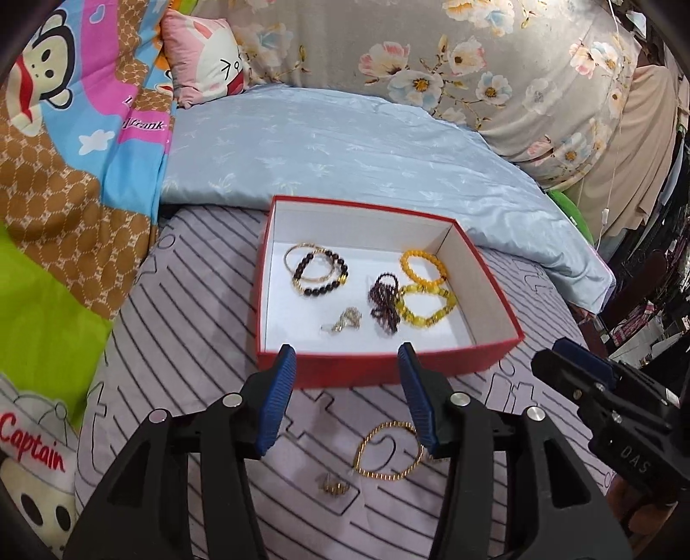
**Question:** Please report the distance between the lens and the folded light blue quilt @ column 345, row 146. Report lengths in centimeters.
**Answer:** ~48.0 cm

**Question:** The red box @ column 371, row 366 — depth (centimeters)?
**Answer:** ~17.3 cm

**Question:** Estimate the distance that separates the red box @ column 371, row 366 and the folded light blue quilt @ column 345, row 146. Report lengths in centimeters.
**Answer:** ~44.6 cm

**Question:** In this picture, how far from the camera is point column 370, row 218 (centimeters)?
**Answer:** ~30.0 cm

**Question:** What distance separates point column 170, row 320 from the camera (centimeters)?
**Answer:** ~20.2 cm

**Question:** How far away from the viewer does point column 484, row 115 sit (centimeters)?
**Answer:** ~88.1 cm

**Question:** Need depth of point column 249, row 325 from the camera. Report lengths in centimeters.
**Answer:** ~22.3 cm

**Question:** Can you tell how far point column 488, row 357 is from the camera (centimeters)?
**Answer:** ~21.0 cm

